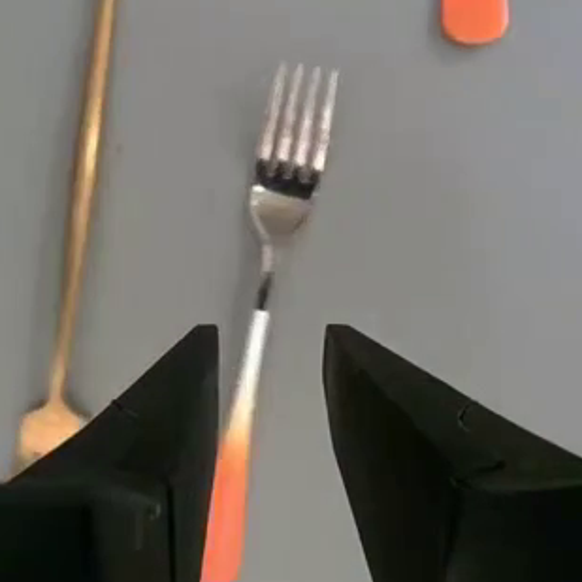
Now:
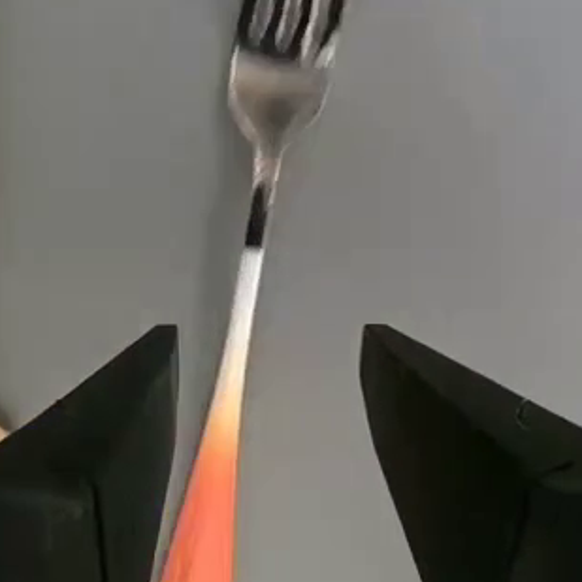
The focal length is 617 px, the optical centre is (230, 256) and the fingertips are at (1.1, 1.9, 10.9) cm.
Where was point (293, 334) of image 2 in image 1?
[289, 371]
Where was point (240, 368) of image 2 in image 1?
[251, 391]
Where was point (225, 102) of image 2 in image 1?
[247, 215]
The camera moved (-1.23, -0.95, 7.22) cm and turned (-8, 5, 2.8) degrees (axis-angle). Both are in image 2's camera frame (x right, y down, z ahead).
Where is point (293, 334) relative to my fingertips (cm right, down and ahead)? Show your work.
Match in image 1: (289, 371)
Lens distortion: small
Corrected for the turn = (289, 371) rotated by (8, -5, -2.8) degrees = (238, 282)
Disparity in x = 238 − 293 = -55 px
Pixels from centre = 238 − 230 = 8 px
Depth = (focal length × move right − pixels from centre × move ahead) ÷ disparity = (617 × (-1.23) − 8 × 7.22) ÷ (-55) = (-758.91 − 57.76) ÷ (-55) = -816.67 ÷ (-55) = 14.8 cm
Right of the camera = (x − centre x) × depth ÷ focal length = (293 − 230) × 14.8 ÷ 617 = 1.5 cm
Down from the camera = (y − centre y) × depth ÷ focal length = (334 − 256) × 14.8 ÷ 617 = 1.9 cm
From the fingertips = (right, down, depth) − fingertips = (1.5, 1.9, 14.8) − (1.1, 1.9, 10.9) = (0.4, 0.0, 3.9) cm
Between the fingers? no
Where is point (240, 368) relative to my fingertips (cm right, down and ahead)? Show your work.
Match in image 1: (251, 391)
Lens distortion: small
Corrected for the turn = (251, 391) rotated by (8, -5, -2.8) degrees = (202, 303)
Disparity in y = 303 − 368 = -65 px
Pixels from centre = 303 − 256 = 47 px
Depth = (focal length × move down − pixels from centre × move ahead) ÷ disparity = (617 × (-0.95) − 47 × 7.22) ÷ (-65) = (-586.15 − 339.34) ÷ (-65) = -925.49 ÷ (-65) = 14.2 cm
Right of the camera = (x − centre x) × depth ÷ focal length = (240 − 230) × 14.2 ÷ 617 = 0.2 cm
Down from the camera = (y − centre y) × depth ÷ focal length = (368 − 256) × 14.2 ÷ 617 = 2.6 cm
From the fingertips = (right, down, depth) − fingertips = (0.2, 2.6, 14.2) − (1.1, 1.9, 10.9) = (-0.9, 0.7, 3.3) cm
Between the fingers? no
